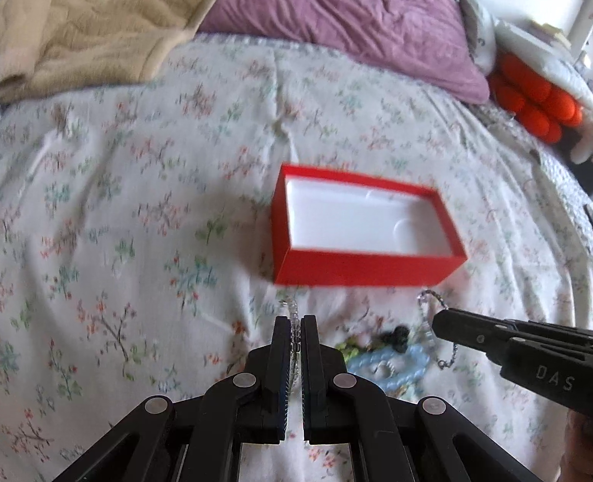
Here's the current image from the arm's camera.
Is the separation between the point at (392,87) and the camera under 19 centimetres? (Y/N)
N

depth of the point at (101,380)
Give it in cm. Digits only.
15.6

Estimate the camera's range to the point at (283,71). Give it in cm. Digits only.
38.4

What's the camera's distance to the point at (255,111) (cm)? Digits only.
36.2

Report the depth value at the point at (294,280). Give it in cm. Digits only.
23.6

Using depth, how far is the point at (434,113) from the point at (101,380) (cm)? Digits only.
61.5

